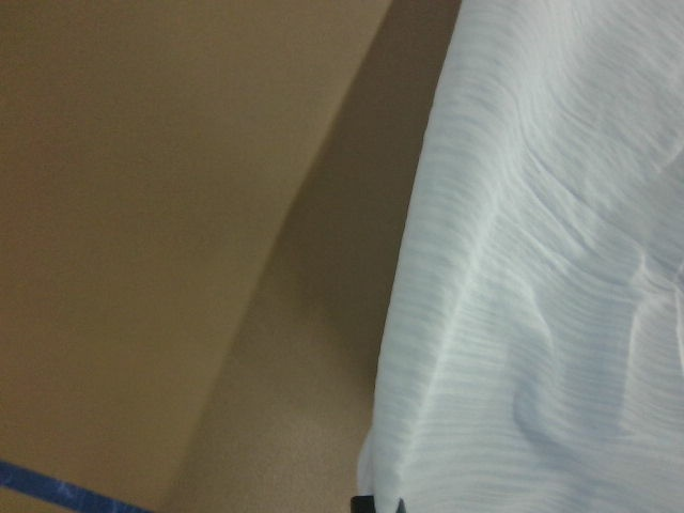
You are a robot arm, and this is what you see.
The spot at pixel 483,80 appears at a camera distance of 20.6 centimeters.
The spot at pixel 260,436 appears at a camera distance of 19.5 centimeters.
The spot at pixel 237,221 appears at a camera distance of 18.9 centimeters.
